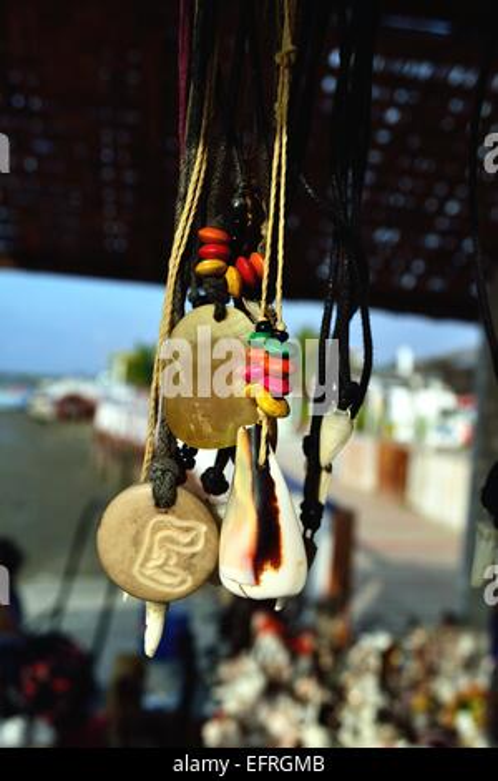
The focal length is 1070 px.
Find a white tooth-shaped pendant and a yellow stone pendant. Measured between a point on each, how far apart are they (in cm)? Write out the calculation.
White tooth-shaped pendant: pixel (259, 529), depth: about 24.3 cm
Yellow stone pendant: pixel (206, 379), depth: about 24.9 cm
Offset across the image: about 3.6 cm
Depth offset = 24.9 - 24.3 = 0.6 cm
Distance = sqrt(offset across the image^2 + depth offset^2) = sqrt(3.6^2 + 0.6^2) = 3.6 cm
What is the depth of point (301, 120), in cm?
26.5
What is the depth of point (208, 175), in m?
0.256
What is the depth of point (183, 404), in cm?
25.0
